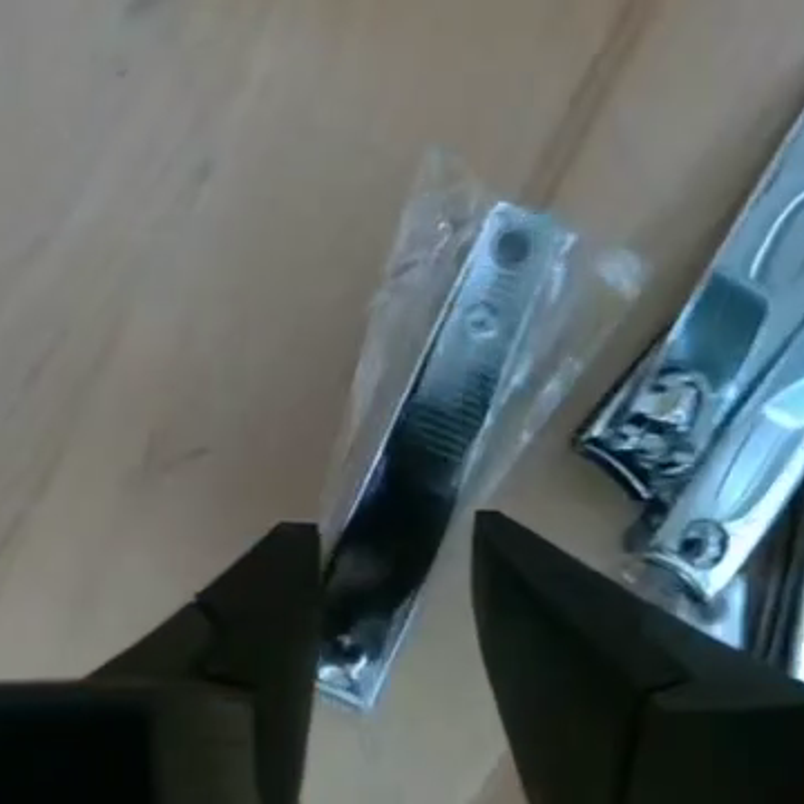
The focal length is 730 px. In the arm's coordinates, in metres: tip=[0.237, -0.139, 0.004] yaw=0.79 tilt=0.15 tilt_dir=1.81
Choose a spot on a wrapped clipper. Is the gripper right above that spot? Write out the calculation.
Wrapped clipper: at (432, 436)
Where the gripper would land: (387, 524)
Gap right in the picture ≈ 0.006 m
Gap up in the picture ≈ 0.013 m
Picture right, in the arm's axes = (cos(yaw), sin(yaw)) = (cos(0.79), sin(0.79)) = (0.704, 0.710)
Picture up, in the arm's axes = (-sin(yaw), cos(yaw)) = (-0.710, 0.704)
Move = gap right × picture right + gap up × picture up = 0.006 × (0.704, 0.710) + 0.013 × (-0.710, 0.704) = (-0.005, 0.013) m
Goal = tip + move = (0.237, -0.139) + (-0.005, 0.013) = (0.232, -0.126) m
Length of the move = √((-0.005)² + 0.013²) = 0.014 m
Lined up (within 0.02 m)? 0.014 < 0.02, so yes
